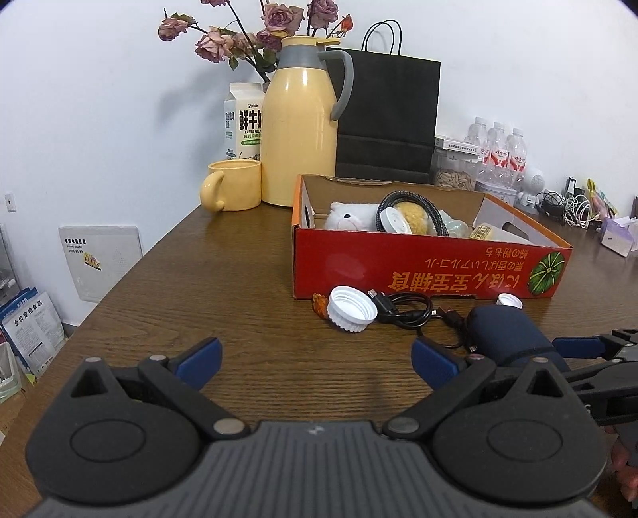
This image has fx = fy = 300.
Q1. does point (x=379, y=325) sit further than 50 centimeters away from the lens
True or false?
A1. false

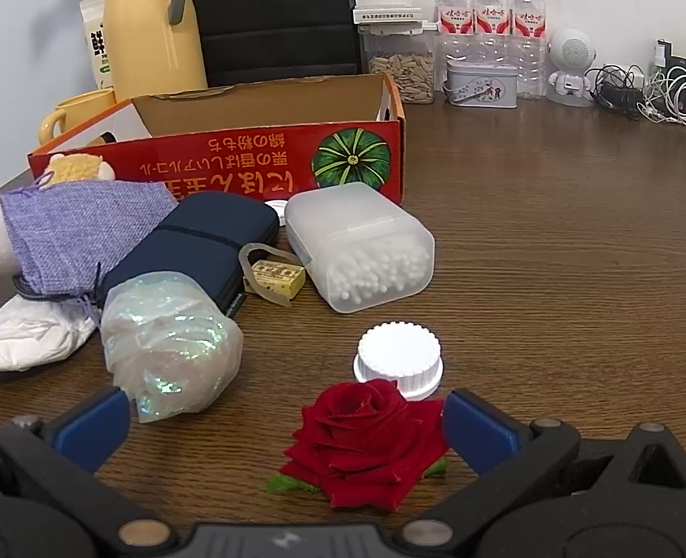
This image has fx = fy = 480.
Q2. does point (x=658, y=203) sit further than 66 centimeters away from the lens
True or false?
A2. false

